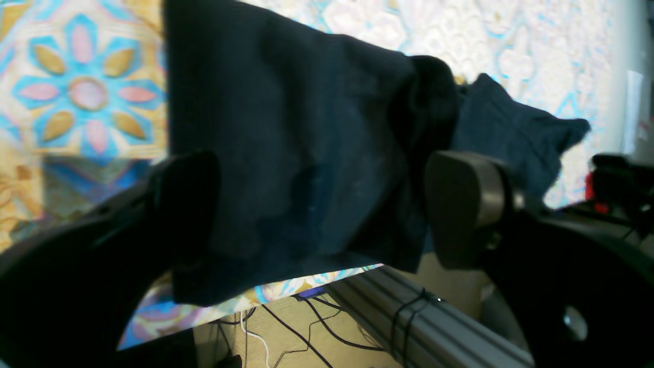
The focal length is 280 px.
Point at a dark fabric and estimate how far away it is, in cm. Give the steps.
Position in the image: (321, 113)
Edge pixels: (310, 28), (318, 273)
Size in the image = √((318 − 310)² + (273 − 28)²) = 245 px
Actual size ≈ 15.9 cm
Distance from the camera = focal length × actual size ÷ size in the image = 280 × 15.9 ÷ 245 = 18.2 cm
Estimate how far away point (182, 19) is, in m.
0.156
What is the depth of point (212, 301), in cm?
19.0
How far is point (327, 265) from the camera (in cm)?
19.8
